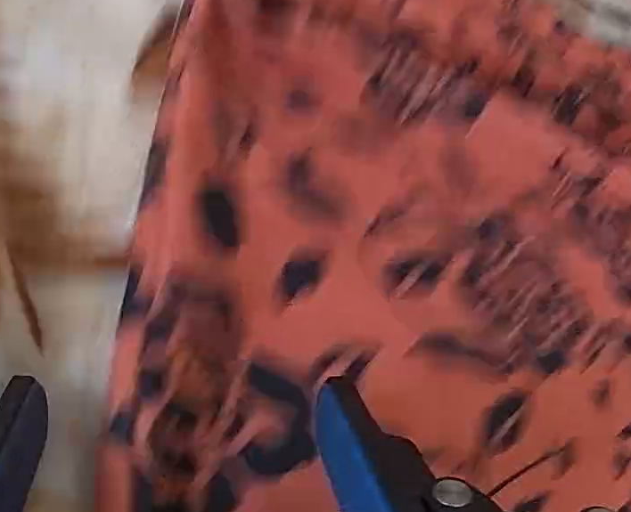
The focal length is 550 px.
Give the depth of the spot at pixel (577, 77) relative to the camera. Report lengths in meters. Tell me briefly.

In camera coordinates, the spot at pixel (577, 77) has a depth of 0.36 meters.

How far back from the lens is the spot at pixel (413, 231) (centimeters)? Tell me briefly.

From where the picture was taken, the spot at pixel (413, 231) is about 20 centimeters away.

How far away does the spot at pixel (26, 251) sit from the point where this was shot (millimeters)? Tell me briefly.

The depth of the spot at pixel (26, 251) is 133 millimeters.

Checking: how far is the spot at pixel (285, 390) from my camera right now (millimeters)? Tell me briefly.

The spot at pixel (285, 390) has a depth from the camera of 146 millimeters.

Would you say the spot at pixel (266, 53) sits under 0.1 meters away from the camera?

No.

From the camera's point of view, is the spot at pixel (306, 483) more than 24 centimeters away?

No.

